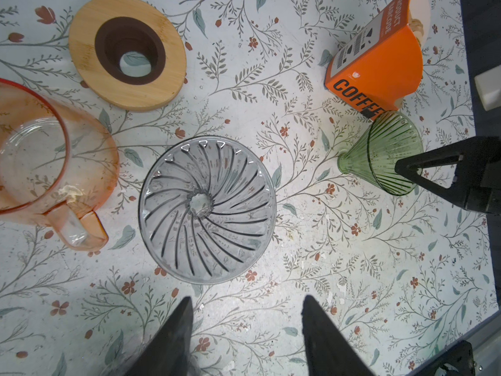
(1) For the next grasp on the box located at (375, 65), shift left or shift right? Format: JSON
Solution: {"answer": "right"}
(2) Robot, how far forward along the tool axis is the pitcher located at (11, 146) from your fingertips? Give it in mm. Format: JSON
Solution: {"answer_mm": 125}
(3) Please state the horizontal and vertical adjustment that aligns the gripper's axis with the pitcher located at (11, 146). Give it in mm. Format: JSON Positive means right and down.
Solution: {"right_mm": -209, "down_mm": -34}
(4) Am I supposed to move up or down in my camera frame to point at the box located at (375, 65)? Format: JSON
Solution: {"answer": "up"}
(5) Depth to the box located at (375, 65), please. Give it in mm. Format: JSON
Solution: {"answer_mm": 258}
